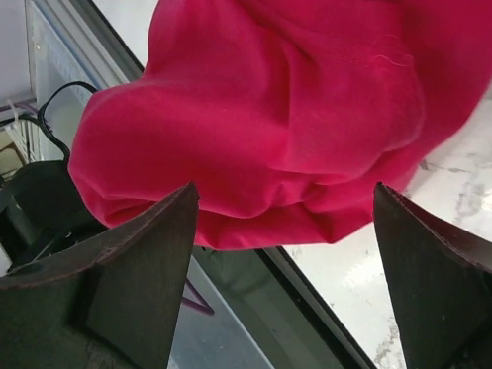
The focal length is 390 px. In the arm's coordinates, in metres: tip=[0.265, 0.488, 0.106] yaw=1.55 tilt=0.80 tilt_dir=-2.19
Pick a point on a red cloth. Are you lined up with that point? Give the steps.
Red cloth: pixel (329, 35)
Going straight down, the gripper lands at: (328, 163)
Error right in the picture: about -0.013 m
Error up in the picture: about 0.051 m
Picture right, in the arm's axes = (cos(yaw), sin(yaw)) = (cos(1.55), sin(1.55)) = (0.021, 1.000)
Picture up, in the arm's axes = (-sin(yaw), cos(yaw)) = (-1.000, 0.021)
Move = error right * picture right + error up * picture up = -0.013 * (0.021, 1.000) + 0.051 * (-1.000, 0.021) = (-0.051, -0.012) m
Target = tip + move = (0.265, 0.488) + (-0.051, -0.012) = (0.214, 0.476) m
Distance to move = sqrt((-0.051)^2 + (-0.012)^2) = 0.052 m
Lined up (within 0.02 m)? 0.052 >= 0.02, so no
